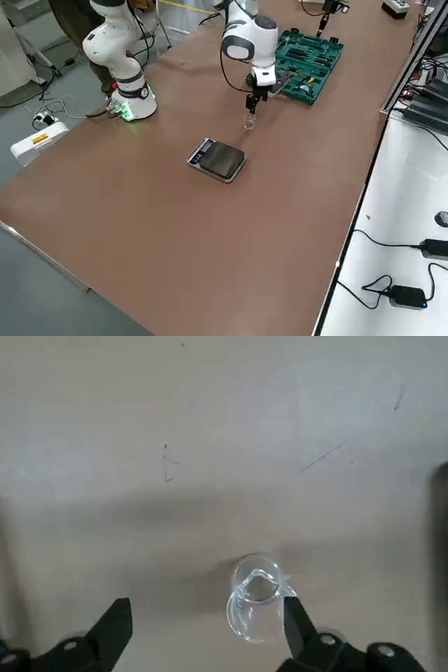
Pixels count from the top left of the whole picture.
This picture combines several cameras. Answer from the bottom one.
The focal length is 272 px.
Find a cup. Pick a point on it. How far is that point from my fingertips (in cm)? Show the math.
Where the fingertips would meet: at (210, 600), depth ≈ 15.6 cm
Cup: at (255, 606), depth ≈ 24.5 cm
Ahead = object depth - fingertip depth = 24.5 - 15.6 = 8.9 cm
Right of the fingertips ≈ 3.6 cm
Down from the fingertips ≈ 3.6 cm
Distance = √(ahead² + right² + down²) = √(8.9² + 3.6² + 3.6²) = 10.3 cm
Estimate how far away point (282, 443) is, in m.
0.223
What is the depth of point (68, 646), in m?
0.095
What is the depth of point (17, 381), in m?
0.224
